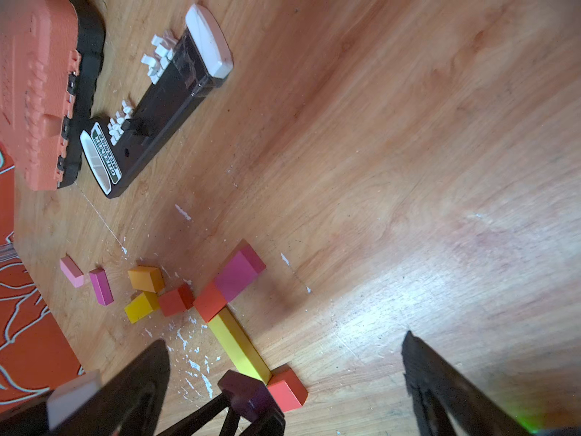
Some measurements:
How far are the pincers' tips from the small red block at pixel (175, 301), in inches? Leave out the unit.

10.9

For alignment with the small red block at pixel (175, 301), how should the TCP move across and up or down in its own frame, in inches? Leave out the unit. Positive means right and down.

(-5.9, 6.0)

